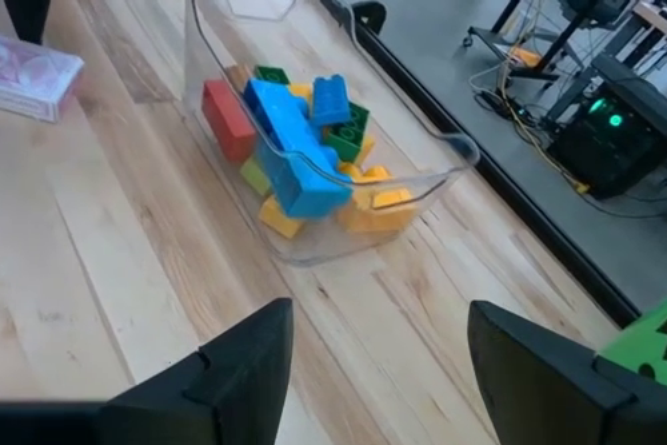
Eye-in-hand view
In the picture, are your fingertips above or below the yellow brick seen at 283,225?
Below.

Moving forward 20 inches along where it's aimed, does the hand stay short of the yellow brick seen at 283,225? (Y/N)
N.

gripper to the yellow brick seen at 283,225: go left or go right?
Left.

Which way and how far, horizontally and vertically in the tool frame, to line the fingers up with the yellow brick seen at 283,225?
Left: 2.3 inches and down: 2.2 inches.

